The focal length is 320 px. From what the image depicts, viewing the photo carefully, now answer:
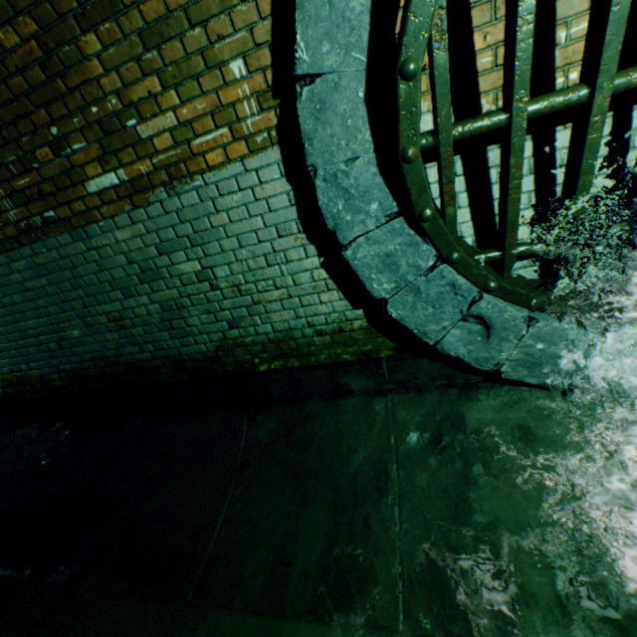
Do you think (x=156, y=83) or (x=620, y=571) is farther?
(x=156, y=83)

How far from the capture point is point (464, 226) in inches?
78.5

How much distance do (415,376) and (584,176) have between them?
1.56 meters

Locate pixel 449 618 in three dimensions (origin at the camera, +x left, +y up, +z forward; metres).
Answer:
(-0.63, -1.44, 1.52)

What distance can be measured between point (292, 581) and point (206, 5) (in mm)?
3194

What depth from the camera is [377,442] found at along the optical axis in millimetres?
2334

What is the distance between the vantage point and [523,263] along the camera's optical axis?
2.03 m

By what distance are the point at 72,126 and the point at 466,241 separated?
8.89 ft

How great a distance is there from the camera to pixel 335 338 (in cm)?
258

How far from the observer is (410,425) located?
232 cm

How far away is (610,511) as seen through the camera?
5.52 feet

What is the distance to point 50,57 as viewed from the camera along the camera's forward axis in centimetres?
191

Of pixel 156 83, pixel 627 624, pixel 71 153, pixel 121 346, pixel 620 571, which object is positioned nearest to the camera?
pixel 627 624

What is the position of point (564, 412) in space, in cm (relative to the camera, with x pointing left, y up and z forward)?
(-158, -61, 205)

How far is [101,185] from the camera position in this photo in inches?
91.4

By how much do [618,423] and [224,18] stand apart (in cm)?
322

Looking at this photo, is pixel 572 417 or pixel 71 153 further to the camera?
pixel 71 153

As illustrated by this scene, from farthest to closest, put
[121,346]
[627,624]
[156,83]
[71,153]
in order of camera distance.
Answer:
[121,346] → [71,153] → [156,83] → [627,624]

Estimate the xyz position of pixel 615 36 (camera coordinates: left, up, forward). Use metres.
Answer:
(-1.10, 1.05, 1.18)

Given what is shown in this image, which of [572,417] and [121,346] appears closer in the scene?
[572,417]

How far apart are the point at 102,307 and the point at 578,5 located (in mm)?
3724

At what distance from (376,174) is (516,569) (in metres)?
2.15

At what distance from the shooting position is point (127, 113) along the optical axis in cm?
203
